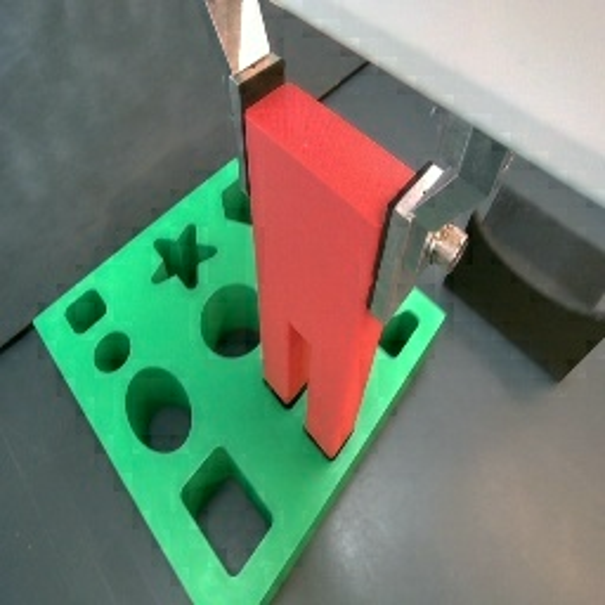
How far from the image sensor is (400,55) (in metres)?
0.07

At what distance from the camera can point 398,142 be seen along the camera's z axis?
0.47 m

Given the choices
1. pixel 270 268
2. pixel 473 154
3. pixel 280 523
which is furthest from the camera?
pixel 280 523

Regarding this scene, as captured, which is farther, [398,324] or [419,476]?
[398,324]

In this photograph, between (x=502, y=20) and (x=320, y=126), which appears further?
(x=320, y=126)

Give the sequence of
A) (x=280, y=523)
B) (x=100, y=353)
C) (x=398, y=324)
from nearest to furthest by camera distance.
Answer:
1. (x=280, y=523)
2. (x=100, y=353)
3. (x=398, y=324)

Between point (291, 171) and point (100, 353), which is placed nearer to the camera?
point (291, 171)

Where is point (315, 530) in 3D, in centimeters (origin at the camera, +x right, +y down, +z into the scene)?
(1.4, 11.8, 25.7)

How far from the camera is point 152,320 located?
0.29m

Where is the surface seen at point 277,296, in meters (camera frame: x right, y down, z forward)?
(-0.009, -0.003, 0.181)

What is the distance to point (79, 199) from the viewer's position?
351 mm

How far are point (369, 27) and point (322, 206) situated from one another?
0.05 m

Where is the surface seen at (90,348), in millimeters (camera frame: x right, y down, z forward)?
(-152, 24, 274)

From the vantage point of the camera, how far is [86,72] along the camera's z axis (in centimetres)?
35.0

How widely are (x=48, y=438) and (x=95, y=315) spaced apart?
0.08 meters

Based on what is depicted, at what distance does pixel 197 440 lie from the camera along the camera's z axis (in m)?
0.24

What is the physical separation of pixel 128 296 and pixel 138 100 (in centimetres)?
17.5

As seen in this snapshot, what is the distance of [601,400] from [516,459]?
0.10 metres

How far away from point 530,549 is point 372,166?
10.25 inches

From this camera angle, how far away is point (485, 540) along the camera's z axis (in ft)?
0.87

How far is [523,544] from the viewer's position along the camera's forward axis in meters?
0.26

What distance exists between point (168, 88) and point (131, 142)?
0.06 meters

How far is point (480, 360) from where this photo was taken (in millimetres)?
332
